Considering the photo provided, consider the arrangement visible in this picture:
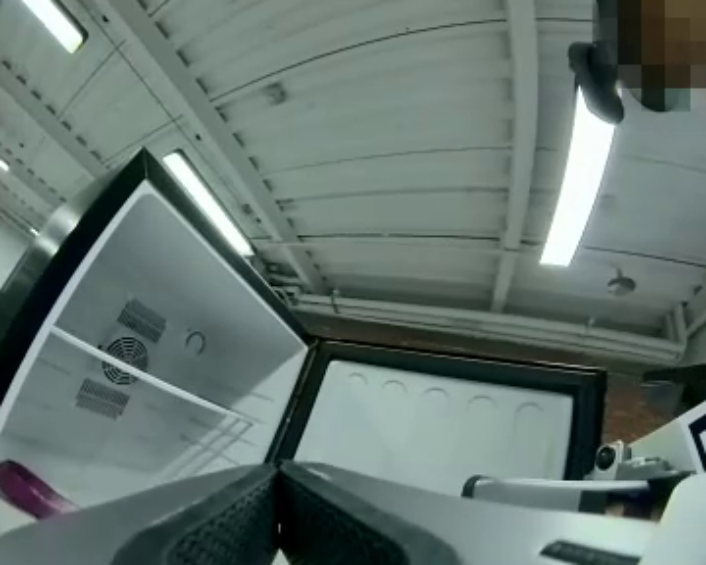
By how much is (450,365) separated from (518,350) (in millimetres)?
2889

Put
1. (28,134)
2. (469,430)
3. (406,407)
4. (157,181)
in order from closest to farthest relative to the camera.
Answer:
(157,181) < (469,430) < (406,407) < (28,134)

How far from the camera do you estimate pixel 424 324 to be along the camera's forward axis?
299.7 cm

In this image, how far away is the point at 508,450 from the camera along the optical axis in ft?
1.061

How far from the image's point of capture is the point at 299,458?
0.387m

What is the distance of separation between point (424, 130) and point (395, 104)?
0.240 metres

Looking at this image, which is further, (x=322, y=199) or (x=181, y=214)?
(x=322, y=199)

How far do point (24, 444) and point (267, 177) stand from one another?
2.510 m

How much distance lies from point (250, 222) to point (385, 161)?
1.599 metres

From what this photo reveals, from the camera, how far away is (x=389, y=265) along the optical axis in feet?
10.077

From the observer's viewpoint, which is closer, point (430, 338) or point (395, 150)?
point (395, 150)

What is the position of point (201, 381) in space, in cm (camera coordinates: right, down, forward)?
(-29.6, 19.7, 51.2)

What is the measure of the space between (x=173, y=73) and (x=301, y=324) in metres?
2.097

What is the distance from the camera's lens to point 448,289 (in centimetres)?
313.3

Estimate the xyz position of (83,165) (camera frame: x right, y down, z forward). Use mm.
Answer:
(-2894, -1447, 2371)

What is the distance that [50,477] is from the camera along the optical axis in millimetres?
230

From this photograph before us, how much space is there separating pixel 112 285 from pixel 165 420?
0.275 meters

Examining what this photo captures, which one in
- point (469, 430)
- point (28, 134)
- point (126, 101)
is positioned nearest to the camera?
point (469, 430)

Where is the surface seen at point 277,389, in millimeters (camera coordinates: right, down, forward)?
(-124, 183, 471)

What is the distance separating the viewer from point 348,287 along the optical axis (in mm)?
3637

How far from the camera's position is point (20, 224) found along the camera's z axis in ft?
10.556

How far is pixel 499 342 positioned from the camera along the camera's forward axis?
290.4 centimetres

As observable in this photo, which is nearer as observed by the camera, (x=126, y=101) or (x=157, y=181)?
(x=157, y=181)
